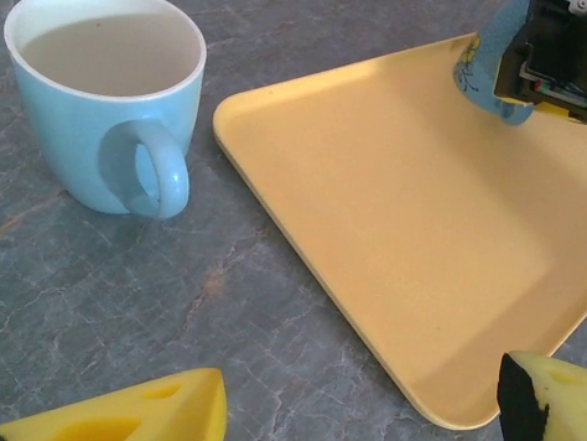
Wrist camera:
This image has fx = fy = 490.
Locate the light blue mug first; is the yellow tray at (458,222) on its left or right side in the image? Right
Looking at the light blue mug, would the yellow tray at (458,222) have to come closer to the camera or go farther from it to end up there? Closer
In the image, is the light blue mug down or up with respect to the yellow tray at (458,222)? Up
